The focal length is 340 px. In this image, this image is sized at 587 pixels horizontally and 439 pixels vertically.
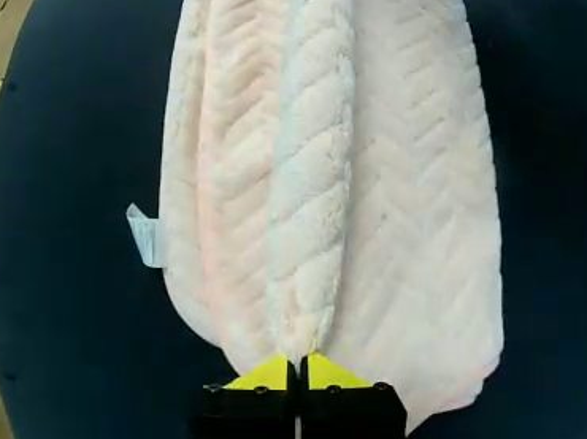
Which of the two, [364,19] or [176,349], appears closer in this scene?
[364,19]

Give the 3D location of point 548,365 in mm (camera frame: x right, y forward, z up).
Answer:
(202, 191, -115)

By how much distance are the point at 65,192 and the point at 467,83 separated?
289mm

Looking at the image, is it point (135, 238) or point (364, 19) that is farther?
point (135, 238)

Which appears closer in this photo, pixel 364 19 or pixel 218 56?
pixel 364 19

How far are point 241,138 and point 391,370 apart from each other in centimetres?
15.3

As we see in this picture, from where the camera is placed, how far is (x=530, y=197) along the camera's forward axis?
199 mm

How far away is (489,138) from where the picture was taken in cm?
18.5

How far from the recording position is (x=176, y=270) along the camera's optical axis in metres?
0.192

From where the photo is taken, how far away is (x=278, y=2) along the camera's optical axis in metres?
0.198

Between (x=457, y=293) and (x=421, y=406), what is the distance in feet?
0.220

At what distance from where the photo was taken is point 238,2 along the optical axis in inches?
7.73

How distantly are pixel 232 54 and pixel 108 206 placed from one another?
5.12 inches

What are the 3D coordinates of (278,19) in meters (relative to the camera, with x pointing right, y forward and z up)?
(-0.010, 0.198, 0.135)

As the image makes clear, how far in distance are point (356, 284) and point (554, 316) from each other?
0.178 meters

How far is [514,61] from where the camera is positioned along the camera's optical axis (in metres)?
0.205

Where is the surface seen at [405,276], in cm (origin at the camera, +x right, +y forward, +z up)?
(5.8, 16.6, -3.0)

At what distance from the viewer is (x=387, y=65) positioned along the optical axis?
0.177 meters

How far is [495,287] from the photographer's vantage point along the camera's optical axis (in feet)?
0.559

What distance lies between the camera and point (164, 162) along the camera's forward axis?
19.9 cm

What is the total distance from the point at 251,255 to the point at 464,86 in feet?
0.559
